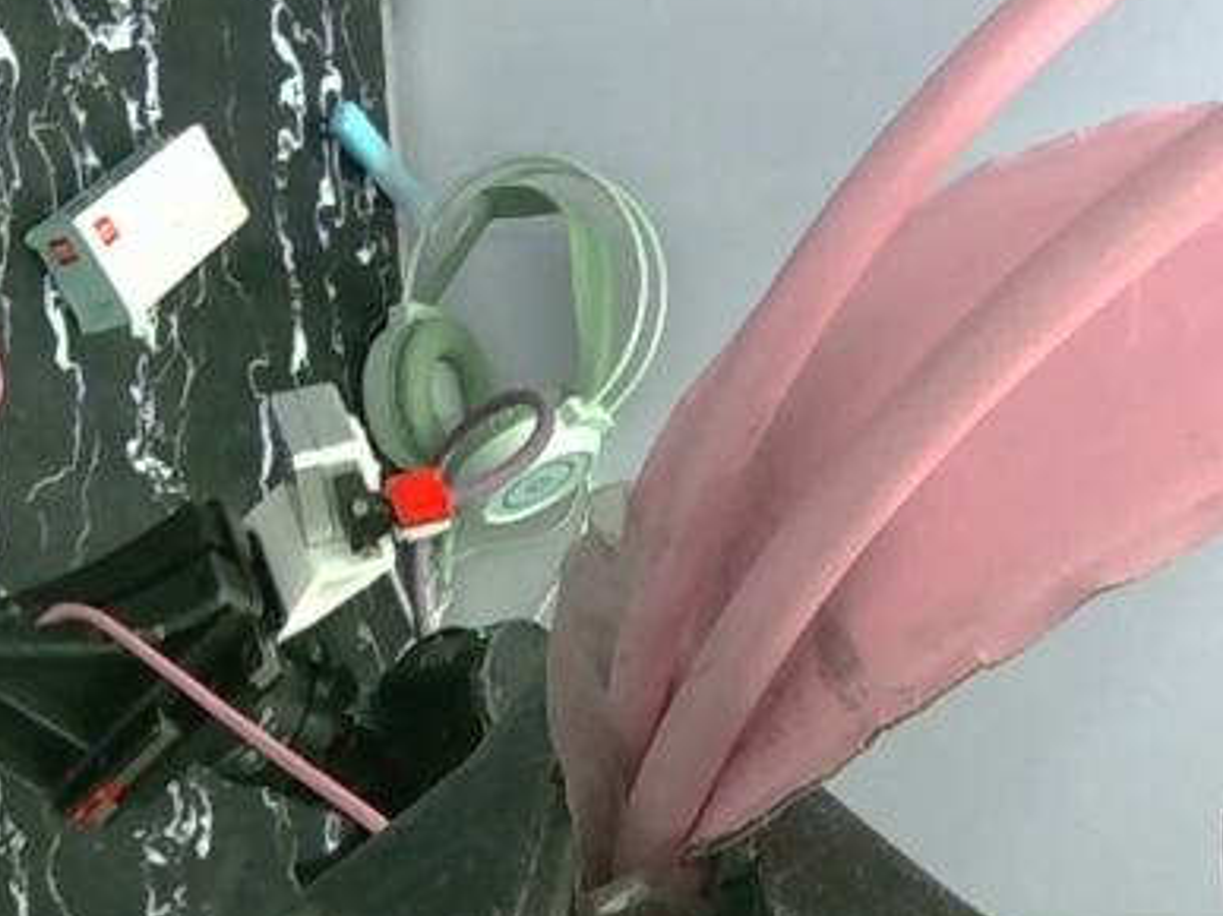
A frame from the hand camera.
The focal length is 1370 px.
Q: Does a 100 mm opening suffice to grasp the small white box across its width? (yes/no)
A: Yes.
